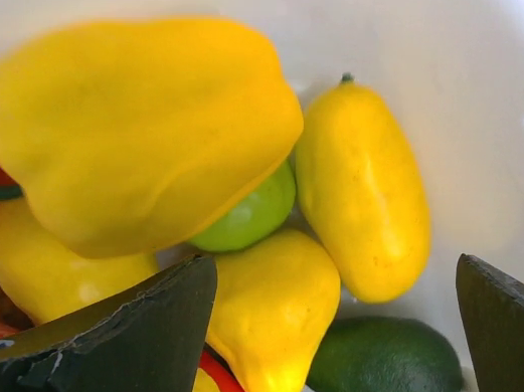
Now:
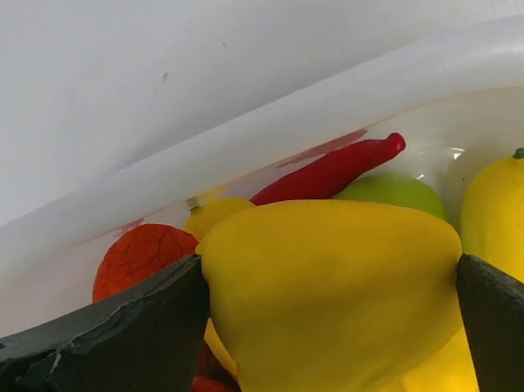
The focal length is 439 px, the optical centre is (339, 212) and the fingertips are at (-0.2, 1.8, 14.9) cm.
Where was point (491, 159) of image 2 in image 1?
[325, 88]
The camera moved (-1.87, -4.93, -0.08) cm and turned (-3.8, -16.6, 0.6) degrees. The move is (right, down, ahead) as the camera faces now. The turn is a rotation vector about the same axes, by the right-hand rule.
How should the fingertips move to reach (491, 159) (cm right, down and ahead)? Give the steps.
In image 1: (325, 88)
Lens distortion: small
Corrected for the turn = (325, 88) rotated by (3.8, 16.6, -0.6) degrees = (454, 50)
Disparity in y = 50 − 159 = -109 px
Pixels from centre = 50 − 212 = -162 px
Depth = (focal length × move down − pixels from centre × move ahead) ÷ disparity = (439 × (-4.93) − (-162) × (-0.08)) ÷ (-109) = (-2164.27 − 12.96) ÷ (-109) = -2177.23 ÷ (-109) = 20.0 cm
Right of the camera = (x − centre x) × depth ÷ focal length = (491 − 339) × 20.0 ÷ 439 = 6.9 cm
Down from the camera = (y − centre y) × depth ÷ focal length = (159 − 212) × 20.0 ÷ 439 = -2.4 cm
Offset = (right, down, depth) − fingertips = (6.9, -2.4, 20.0) − (-0.2, 1.8, 14.9) = (7.1, -4.2, 5.1) cm
If I closed now, would that point be between the fingertips? no
